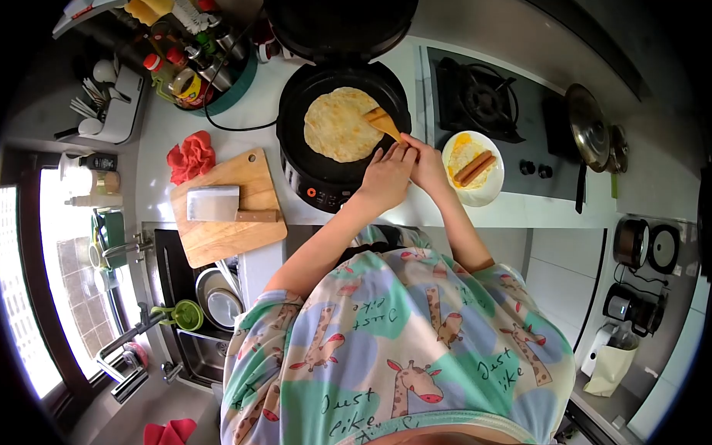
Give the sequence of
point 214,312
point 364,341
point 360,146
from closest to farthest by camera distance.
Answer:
point 364,341 → point 360,146 → point 214,312

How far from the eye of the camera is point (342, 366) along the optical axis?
0.195m

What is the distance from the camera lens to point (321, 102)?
1.698 ft

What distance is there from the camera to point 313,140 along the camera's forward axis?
1.722ft

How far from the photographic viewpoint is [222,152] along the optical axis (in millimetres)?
577

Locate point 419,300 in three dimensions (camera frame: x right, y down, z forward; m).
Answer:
(0.074, 0.090, 0.257)

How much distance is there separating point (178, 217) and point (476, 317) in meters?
0.755

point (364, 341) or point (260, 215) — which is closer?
point (364, 341)

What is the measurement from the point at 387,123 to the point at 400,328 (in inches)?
17.13

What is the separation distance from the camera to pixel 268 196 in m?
0.572

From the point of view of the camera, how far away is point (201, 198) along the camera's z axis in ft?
1.825

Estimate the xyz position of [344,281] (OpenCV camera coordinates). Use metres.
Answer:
(-0.016, 0.080, 0.314)

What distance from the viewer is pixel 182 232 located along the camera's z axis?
1.876ft

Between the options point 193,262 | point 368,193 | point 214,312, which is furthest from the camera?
point 214,312

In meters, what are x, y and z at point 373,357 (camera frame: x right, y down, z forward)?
(0.017, 0.130, 0.202)

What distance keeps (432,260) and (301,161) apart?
1.207 feet

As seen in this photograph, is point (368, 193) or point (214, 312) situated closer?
point (368, 193)

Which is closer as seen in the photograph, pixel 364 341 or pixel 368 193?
pixel 364 341

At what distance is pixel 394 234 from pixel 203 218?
517 mm

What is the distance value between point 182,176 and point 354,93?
1.764ft

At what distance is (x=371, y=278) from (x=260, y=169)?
0.420 m

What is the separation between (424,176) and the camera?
1.361ft

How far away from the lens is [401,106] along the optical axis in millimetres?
517
